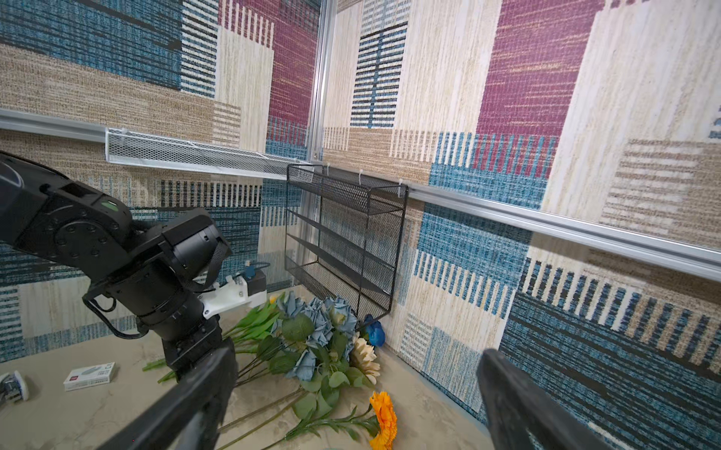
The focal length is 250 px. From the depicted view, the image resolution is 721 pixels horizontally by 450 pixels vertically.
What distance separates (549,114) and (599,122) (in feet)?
0.20

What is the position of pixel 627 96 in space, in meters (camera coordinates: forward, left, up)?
(0.344, -0.367, 0.160)

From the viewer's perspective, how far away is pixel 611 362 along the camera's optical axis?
0.38 meters

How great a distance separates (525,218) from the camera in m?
0.40

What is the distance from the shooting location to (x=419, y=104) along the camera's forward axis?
56.5cm

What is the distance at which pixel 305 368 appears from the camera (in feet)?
1.52

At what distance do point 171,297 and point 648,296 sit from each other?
2.032 ft

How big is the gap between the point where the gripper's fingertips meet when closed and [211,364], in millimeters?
48

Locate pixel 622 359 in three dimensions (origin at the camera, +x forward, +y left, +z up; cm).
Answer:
(37.1, -39.0, -18.9)

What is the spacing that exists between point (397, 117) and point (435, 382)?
22.96 inches

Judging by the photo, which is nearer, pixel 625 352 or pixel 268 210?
pixel 625 352

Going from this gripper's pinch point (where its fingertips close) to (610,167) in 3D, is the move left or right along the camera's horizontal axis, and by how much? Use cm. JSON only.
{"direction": "right", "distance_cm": 36.4}

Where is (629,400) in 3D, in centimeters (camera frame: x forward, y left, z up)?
(36.7, -39.5, -24.2)

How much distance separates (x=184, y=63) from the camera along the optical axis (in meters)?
0.57

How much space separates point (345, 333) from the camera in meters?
0.48

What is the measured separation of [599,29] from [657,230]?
27.2 centimetres

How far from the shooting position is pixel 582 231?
354mm

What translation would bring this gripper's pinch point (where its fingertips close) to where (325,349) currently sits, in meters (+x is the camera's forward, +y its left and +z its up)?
(0.368, 0.056, -0.167)

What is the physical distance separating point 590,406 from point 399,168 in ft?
1.71

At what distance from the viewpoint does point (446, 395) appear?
1.822 feet

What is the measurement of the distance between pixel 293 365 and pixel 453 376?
0.34m

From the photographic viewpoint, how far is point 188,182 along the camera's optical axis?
0.64 metres

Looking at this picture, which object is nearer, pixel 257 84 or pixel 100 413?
pixel 100 413

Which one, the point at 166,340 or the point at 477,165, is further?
the point at 477,165

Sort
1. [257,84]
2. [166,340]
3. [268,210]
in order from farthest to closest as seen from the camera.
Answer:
[268,210], [257,84], [166,340]

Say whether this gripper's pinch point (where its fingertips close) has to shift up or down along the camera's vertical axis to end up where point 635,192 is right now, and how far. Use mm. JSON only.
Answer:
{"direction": "up", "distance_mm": 89}

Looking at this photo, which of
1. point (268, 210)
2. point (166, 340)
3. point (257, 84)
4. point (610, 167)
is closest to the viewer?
point (166, 340)
